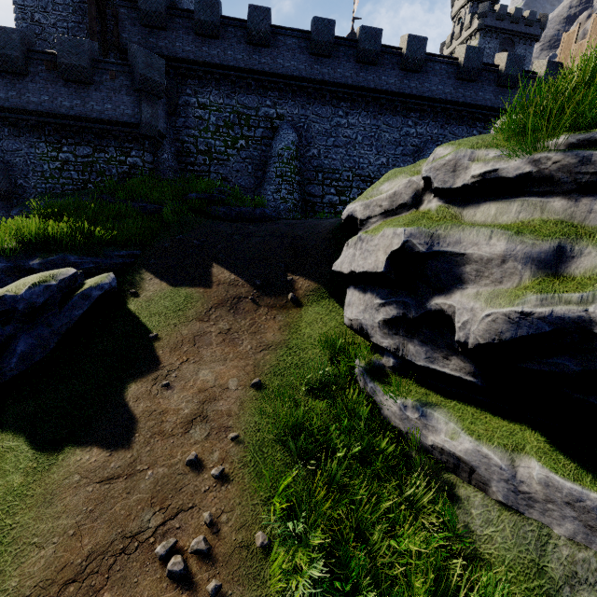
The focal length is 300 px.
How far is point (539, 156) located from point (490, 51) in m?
62.6

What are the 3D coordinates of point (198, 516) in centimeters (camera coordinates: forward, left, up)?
(467, 157, -341)

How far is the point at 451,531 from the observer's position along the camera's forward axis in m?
4.84

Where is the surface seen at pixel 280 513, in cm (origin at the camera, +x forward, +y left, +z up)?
(491, 30, -353)

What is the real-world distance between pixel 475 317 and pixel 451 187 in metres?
2.50

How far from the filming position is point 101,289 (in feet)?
25.3

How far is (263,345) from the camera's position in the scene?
8.52m

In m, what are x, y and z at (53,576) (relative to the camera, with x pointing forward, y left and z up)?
(3.85, 3.16, -3.58)

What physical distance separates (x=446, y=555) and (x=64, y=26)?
3041cm

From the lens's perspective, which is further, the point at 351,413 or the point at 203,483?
the point at 351,413

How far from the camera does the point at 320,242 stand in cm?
1170

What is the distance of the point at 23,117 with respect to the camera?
15.5m

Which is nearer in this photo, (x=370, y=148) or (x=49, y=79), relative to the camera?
(x=49, y=79)

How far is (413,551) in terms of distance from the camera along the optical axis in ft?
13.8

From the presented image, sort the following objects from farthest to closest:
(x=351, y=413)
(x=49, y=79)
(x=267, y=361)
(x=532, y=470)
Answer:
(x=49, y=79) > (x=267, y=361) > (x=351, y=413) > (x=532, y=470)

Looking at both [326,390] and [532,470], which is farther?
[326,390]

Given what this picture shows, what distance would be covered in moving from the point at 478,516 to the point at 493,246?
4.33 meters

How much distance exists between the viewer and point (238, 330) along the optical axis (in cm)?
890

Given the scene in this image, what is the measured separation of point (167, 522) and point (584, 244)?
7185 millimetres

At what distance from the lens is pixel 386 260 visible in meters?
5.60

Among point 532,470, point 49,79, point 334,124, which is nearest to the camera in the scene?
point 532,470

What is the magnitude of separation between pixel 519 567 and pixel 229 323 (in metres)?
7.82

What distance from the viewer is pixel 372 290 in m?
6.62
